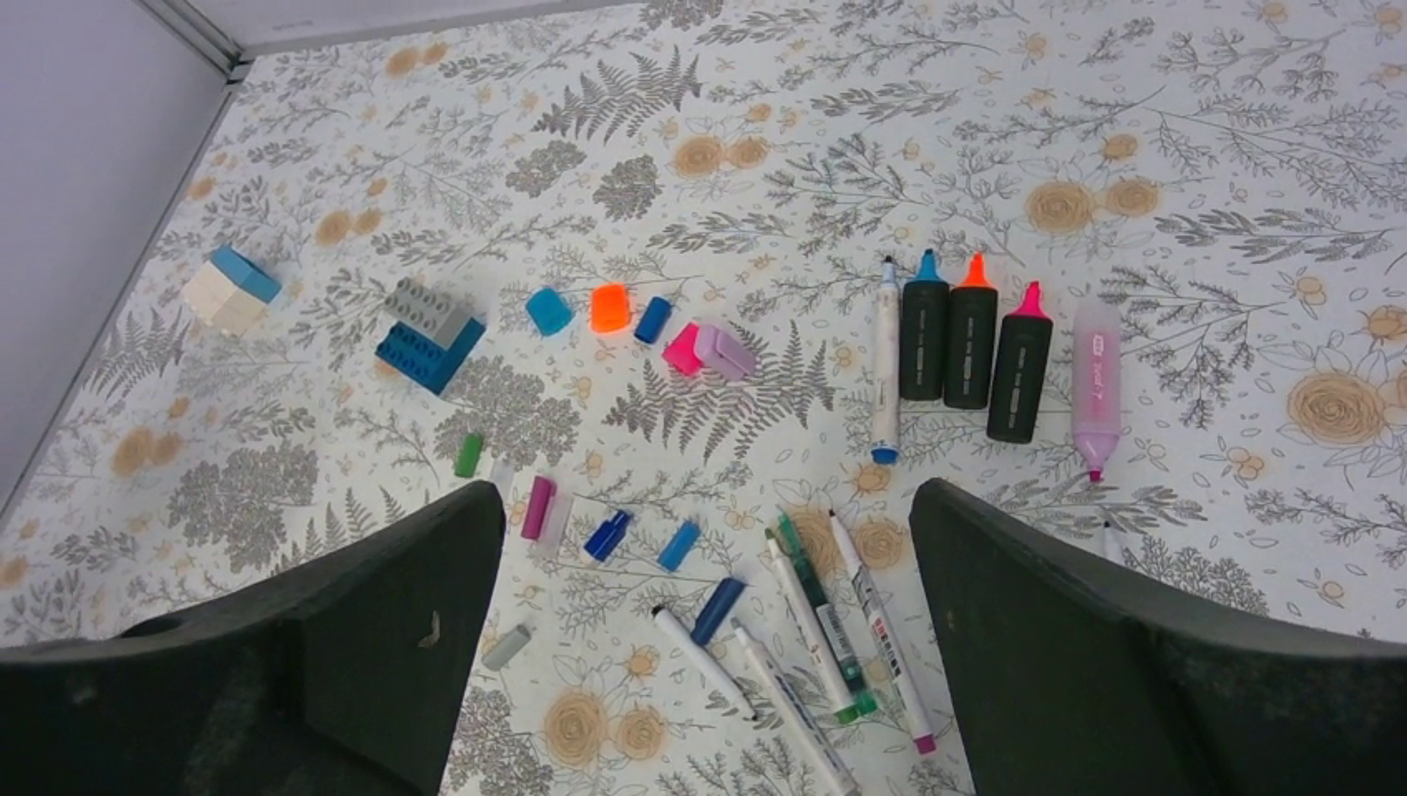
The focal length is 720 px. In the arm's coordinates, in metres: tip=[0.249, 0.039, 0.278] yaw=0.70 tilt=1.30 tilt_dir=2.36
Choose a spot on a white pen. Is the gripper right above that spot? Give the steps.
White pen: at (666, 621)
Going straight down, the gripper lands at: (871, 631)
Gap right in the image ≈ -0.117 m
Gap up in the image ≈ 0.010 m
Image right, in the arm's axes = (cos(yaw), sin(yaw)) = (cos(0.70), sin(0.70)) = (0.765, 0.644)
Image up, in the arm's axes = (-sin(yaw), cos(yaw)) = (-0.644, 0.765)
Move = gap right × image right + gap up × image up = -0.117 × (0.765, 0.644) + 0.010 × (-0.644, 0.765) = (-0.096, -0.068) m
Target = tip + move = (0.249, 0.039) + (-0.096, -0.068) = (0.153, -0.029) m
Length of the move = √((-0.096)² + (-0.068)²) = 0.118 m
Lined up (within 0.02 m)? 0.118 ≥ 0.02, so no
